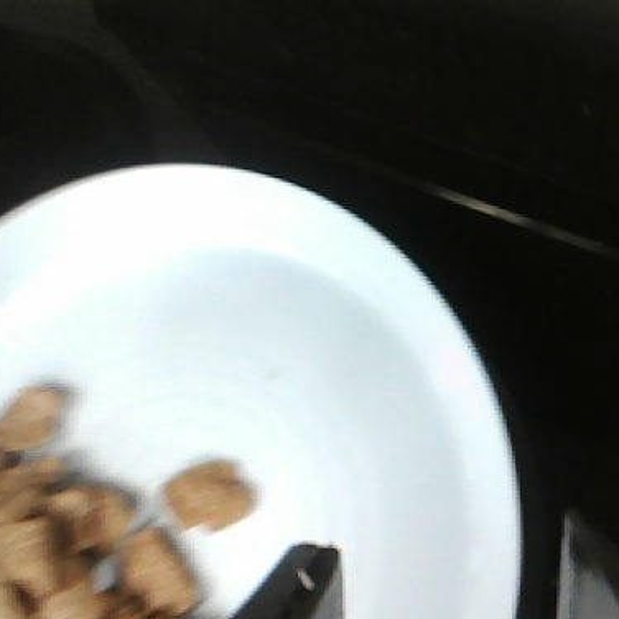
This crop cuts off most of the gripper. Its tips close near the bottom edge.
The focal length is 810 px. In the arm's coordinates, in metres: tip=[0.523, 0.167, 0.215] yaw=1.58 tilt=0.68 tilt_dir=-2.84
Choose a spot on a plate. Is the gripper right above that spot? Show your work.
Plate: pixel (214, 308)
Spot straight below the gripper: (513, 604)
Error right in the image ≈ -0.079 m
Error up in the image ≈ 0.079 m
Image right, in the arm's axes = (cos(yaw), sin(yaw)) = (cos(1.58), sin(1.58)) = (-0.009, 1.000)
Image up, in the arm's axes = (-sin(yaw), cos(yaw)) = (-1.000, -0.009)
Move = error right * image right + error up * image up = -0.079 * (-0.009, 1.000) + 0.079 * (-1.000, -0.009) = (-0.078, -0.080) m
Target = tip + move = (0.523, 0.167) + (-0.078, -0.080) = (0.445, 0.087) m
Length of the move = sqrt((-0.078)^2 + (-0.080)^2) = 0.112 m
Lined up (within 0.02 m)? 0.112 >= 0.02, so no
